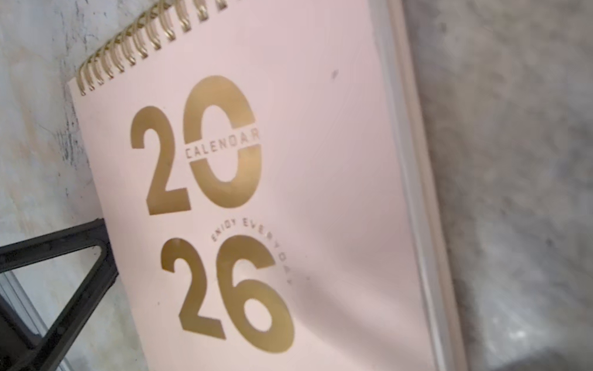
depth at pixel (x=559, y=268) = 2.9 inches
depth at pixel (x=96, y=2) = 7.0 inches
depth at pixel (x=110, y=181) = 6.9 inches
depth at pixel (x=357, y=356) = 4.0 inches
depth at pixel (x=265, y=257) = 4.6 inches
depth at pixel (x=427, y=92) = 3.4 inches
